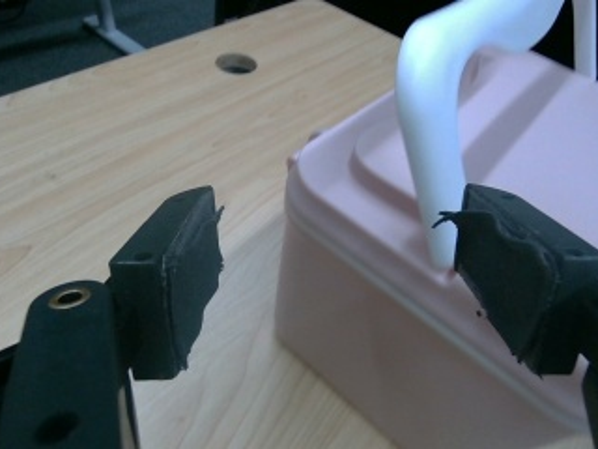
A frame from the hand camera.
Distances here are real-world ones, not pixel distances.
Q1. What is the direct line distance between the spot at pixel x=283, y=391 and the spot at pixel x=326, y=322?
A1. 71mm.

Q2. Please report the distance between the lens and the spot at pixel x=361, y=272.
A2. 165mm.

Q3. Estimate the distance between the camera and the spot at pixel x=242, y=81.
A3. 470mm.

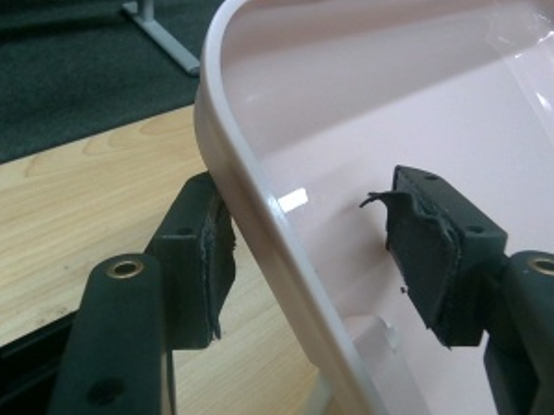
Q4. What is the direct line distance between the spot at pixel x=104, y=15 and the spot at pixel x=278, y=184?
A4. 1793mm.

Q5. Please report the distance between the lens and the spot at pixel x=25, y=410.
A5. 61mm.

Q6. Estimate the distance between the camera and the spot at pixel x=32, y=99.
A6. 1240mm.

